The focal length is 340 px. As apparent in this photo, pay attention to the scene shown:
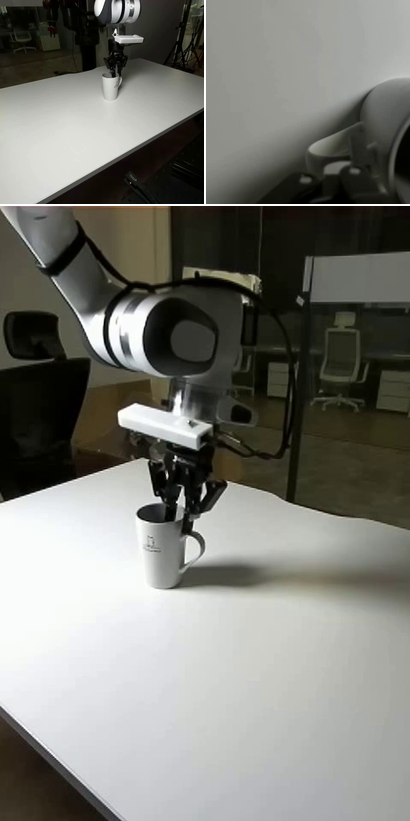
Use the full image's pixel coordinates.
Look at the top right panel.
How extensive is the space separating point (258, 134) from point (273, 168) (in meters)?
0.030

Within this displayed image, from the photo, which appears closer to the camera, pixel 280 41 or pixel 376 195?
pixel 376 195

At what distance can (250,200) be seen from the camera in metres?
0.273

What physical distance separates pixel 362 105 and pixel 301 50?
6.3 centimetres

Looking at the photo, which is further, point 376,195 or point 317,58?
point 317,58

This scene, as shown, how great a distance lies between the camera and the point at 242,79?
0.258 metres

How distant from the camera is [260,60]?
25.6 centimetres

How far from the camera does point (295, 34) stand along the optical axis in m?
0.254

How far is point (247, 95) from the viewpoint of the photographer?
0.260 meters

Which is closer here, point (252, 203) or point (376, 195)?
point (376, 195)

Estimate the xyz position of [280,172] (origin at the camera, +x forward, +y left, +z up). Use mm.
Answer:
(270, 22, -57)

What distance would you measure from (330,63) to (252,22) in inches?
2.53

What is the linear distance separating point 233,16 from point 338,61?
0.273ft

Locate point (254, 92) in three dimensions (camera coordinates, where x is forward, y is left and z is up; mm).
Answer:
(260, 40, 7)

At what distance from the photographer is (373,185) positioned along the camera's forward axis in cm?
11.5

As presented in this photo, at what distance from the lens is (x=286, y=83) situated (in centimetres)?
25.9

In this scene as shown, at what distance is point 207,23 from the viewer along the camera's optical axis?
252 mm
